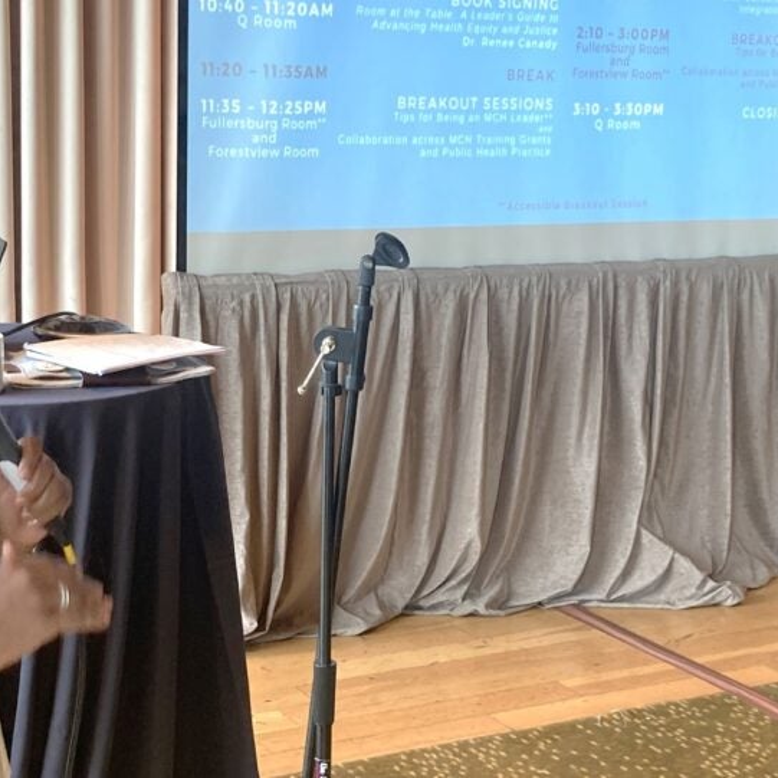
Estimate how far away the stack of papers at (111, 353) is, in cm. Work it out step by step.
Endpoints: (29, 357), (220, 346)
True size ≈ 30.5 cm
Apparent size = √((220 − 29)² + (357 − 346)²) = 191 px
Focal length ≈ 1420 px
Distance = focal length × true size / apparent size = 1420 × 30.5 / 191 = 226.8 cm
